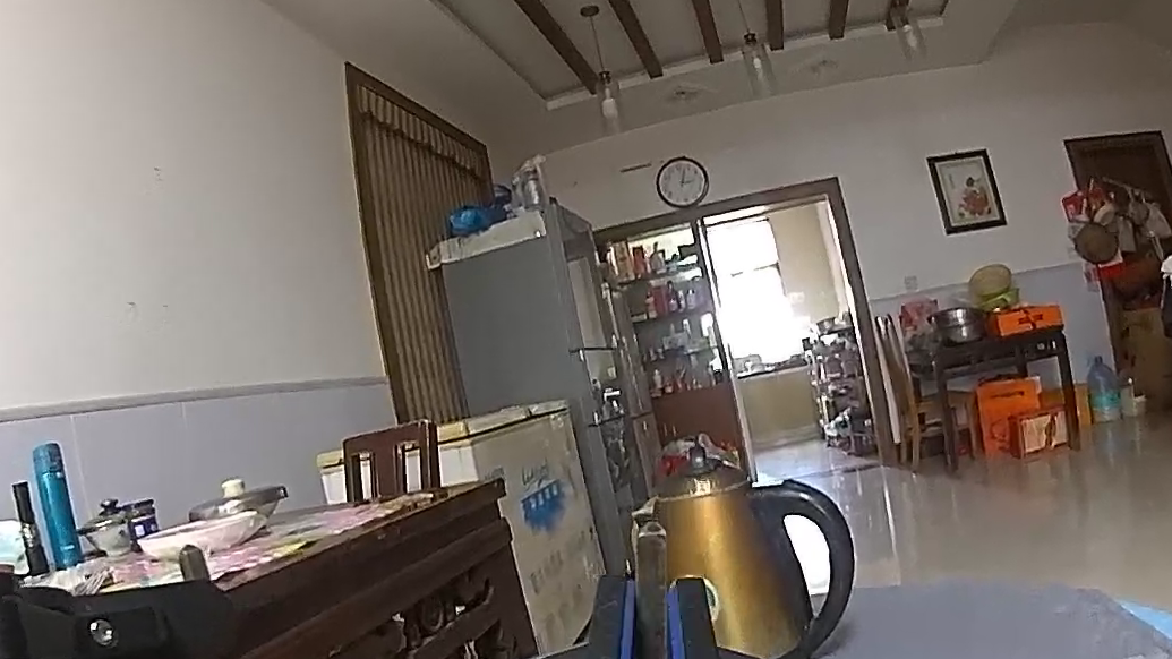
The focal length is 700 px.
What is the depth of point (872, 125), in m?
4.483
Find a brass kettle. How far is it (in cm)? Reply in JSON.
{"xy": [727, 525], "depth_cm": 61.0}
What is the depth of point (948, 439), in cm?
407.4
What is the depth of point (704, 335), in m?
4.851
